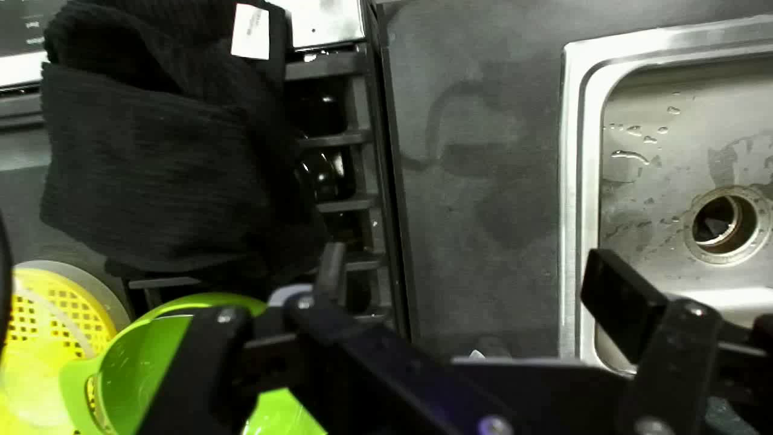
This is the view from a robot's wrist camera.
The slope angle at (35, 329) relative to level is 5°.
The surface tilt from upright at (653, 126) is 88°.
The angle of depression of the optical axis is 74°.
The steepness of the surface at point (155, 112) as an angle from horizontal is 7°.
